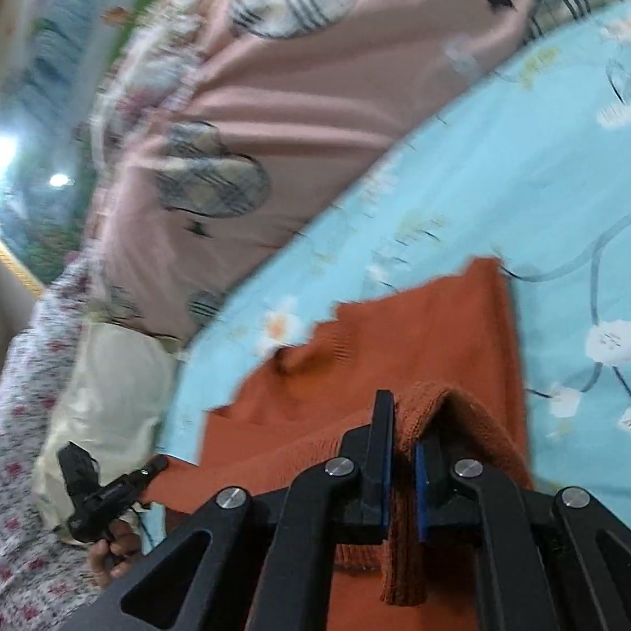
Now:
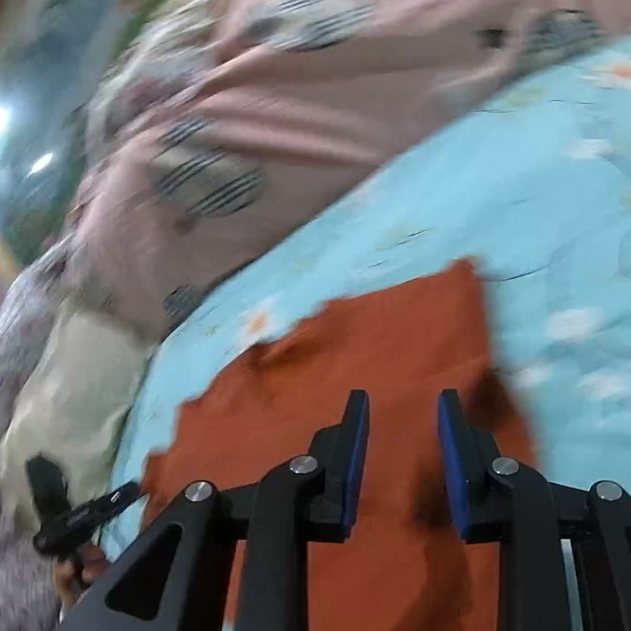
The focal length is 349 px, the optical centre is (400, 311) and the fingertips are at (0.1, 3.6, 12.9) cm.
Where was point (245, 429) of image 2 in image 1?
[271, 440]
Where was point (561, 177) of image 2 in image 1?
[591, 151]
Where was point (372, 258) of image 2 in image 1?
[388, 253]
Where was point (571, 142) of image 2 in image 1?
[598, 109]
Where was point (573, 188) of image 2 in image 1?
[607, 163]
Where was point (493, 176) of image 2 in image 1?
[514, 153]
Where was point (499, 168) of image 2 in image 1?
[519, 142]
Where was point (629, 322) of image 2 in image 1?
out of view
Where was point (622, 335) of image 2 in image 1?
out of view
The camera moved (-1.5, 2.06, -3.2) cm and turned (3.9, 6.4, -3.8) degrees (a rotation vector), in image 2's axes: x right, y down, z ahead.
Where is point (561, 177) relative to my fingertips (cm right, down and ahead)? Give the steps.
Match in image 1: (591, 151)
Lens distortion: too large to triangulate
Estimated depth ≈ 24.0 cm
Right of the camera ≈ 12.7 cm
Down from the camera ≈ -10.5 cm
From the fingertips = (right, down, depth) − fingertips = (12.7, -10.5, 24.0) − (0.1, 3.6, 12.9) = (12.6, -14.1, 11.1) cm
If I closed now, would that point be between the fingertips? no
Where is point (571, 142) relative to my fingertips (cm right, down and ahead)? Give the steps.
Match in image 1: (598, 109)
Lens distortion: too large to triangulate
Estimated depth ≈ 25.1 cm
Right of the camera ≈ 14.8 cm
Down from the camera ≈ -14.6 cm
From the fingertips = (right, down, depth) − fingertips = (14.8, -14.6, 25.1) − (0.1, 3.6, 12.9) = (14.7, -18.2, 12.2) cm
If I closed now, would that point be between the fingertips? no
